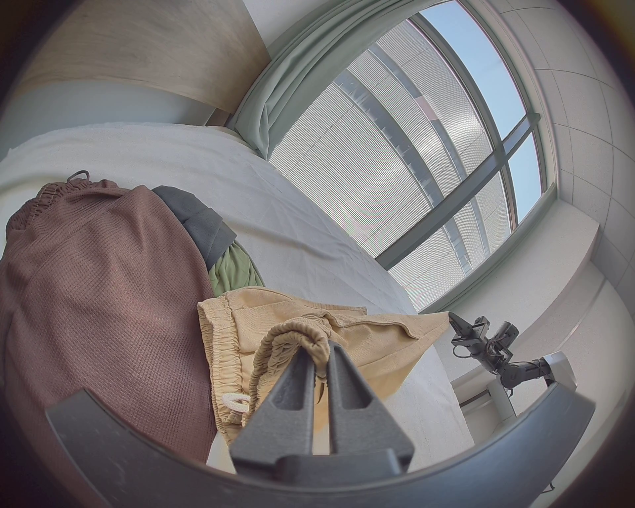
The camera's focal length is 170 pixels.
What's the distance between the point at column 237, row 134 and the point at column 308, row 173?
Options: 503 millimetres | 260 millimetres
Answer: 503 millimetres
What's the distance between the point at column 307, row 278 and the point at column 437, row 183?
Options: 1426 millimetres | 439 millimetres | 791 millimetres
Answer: 1426 millimetres
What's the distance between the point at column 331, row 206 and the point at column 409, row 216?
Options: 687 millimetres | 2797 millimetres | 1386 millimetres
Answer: 687 millimetres
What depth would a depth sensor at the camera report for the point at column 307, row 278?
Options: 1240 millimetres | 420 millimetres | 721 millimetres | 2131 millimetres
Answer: 420 millimetres
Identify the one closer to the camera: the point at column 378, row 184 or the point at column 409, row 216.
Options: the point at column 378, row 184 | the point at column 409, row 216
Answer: the point at column 378, row 184
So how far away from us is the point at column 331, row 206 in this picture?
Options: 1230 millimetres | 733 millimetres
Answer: 1230 millimetres
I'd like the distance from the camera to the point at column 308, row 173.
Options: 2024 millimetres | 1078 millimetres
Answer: 1078 millimetres
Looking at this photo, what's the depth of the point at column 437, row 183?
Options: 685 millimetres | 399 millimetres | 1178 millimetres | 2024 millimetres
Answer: 1178 millimetres
